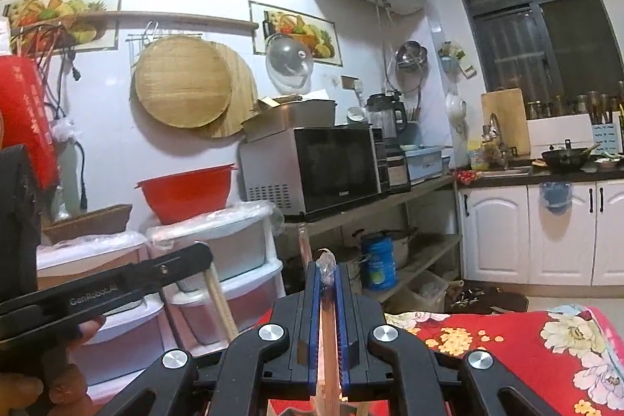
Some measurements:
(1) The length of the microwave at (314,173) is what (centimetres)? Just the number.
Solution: 50.9
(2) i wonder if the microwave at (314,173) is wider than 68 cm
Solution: No
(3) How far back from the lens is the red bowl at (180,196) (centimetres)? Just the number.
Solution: 71.0
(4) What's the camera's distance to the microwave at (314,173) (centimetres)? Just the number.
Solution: 94.5
